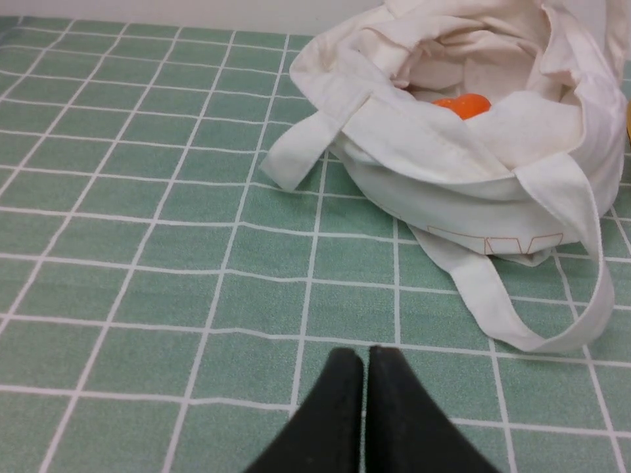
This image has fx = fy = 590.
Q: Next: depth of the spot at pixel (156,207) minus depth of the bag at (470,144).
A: Roughly 8.7cm.
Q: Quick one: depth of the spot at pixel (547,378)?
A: Estimated at 27.4cm.
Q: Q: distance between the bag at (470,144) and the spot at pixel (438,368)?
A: They're about 10.6cm apart.
